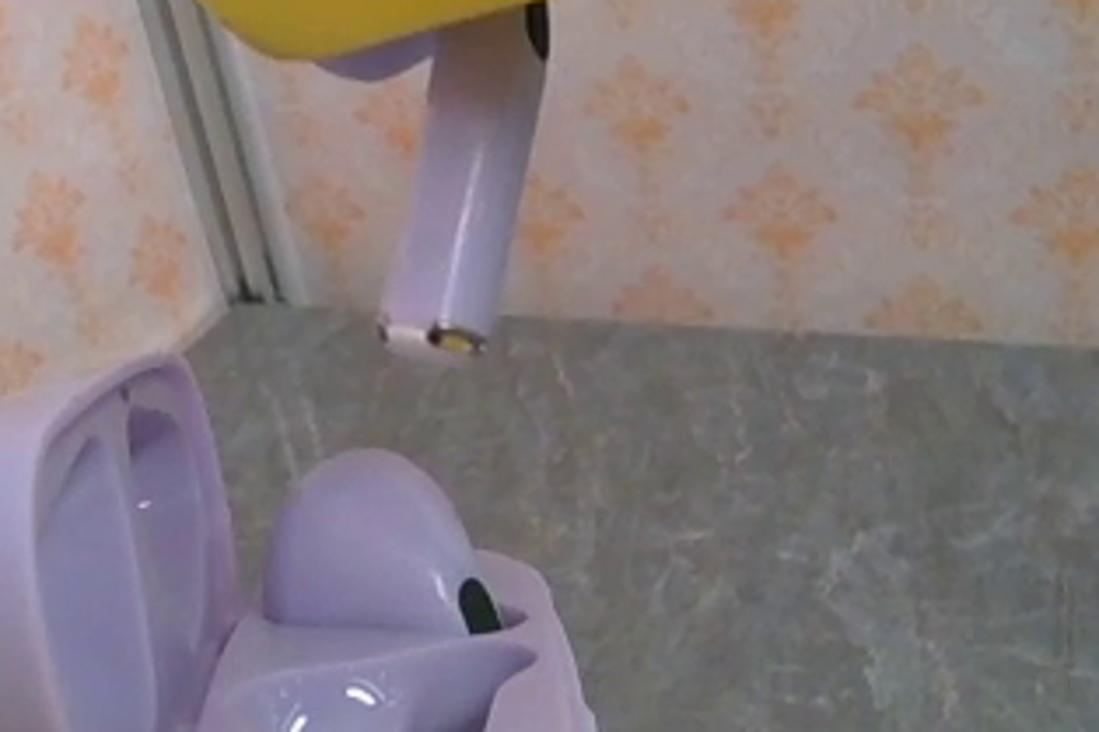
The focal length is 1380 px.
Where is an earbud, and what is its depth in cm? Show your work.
Pixel: (369, 551)
Edge pixels: (273, 533), (469, 545)
Apparent size = √((469 - 273)² + (545 - 533)²) = 196 px
Real size ≈ 1.2 cm
Distance from the camera = focal length · real size / apparent size = 1380 · 1.2 / 196 = 8.4 cm
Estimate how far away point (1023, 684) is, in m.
0.458
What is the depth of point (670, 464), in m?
0.608
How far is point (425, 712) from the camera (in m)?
0.070
